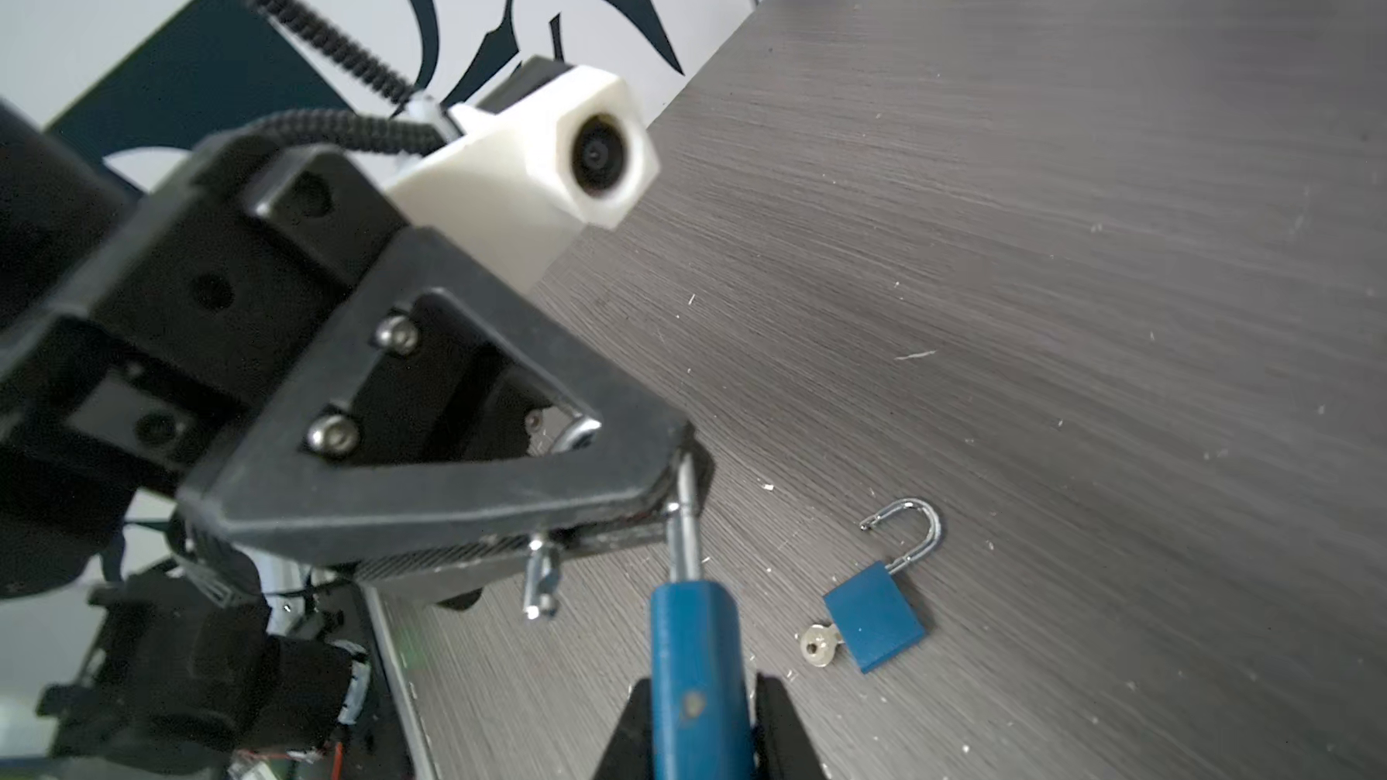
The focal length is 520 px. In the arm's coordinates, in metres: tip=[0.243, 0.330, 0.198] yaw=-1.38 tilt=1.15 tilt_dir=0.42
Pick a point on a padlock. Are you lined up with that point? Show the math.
Padlock: pixel (875, 622)
Going straight down, the gripper lands at: (705, 704)
Error right in the picture ≈ 0.006 m
Error up in the picture ≈ 0.053 m
Picture right, in the arm's axes = (cos(yaw), sin(yaw)) = (cos(-1.38), sin(-1.38)) = (0.190, -0.982)
Picture up, in the arm's axes = (-sin(yaw), cos(yaw)) = (0.982, 0.190)
Move = error right · picture right + error up · picture up = 0.006 · (0.190, -0.982) + 0.053 · (0.982, 0.190) = (0.053, 0.004) m
New position = tip + move = (0.243, 0.330) + (0.053, 0.004) = (0.296, 0.334) m
Distance to move = √(0.053² + 0.004²) = 0.053 m
Lined up (within 0.02 m)? 0.053 ≥ 0.02, so no
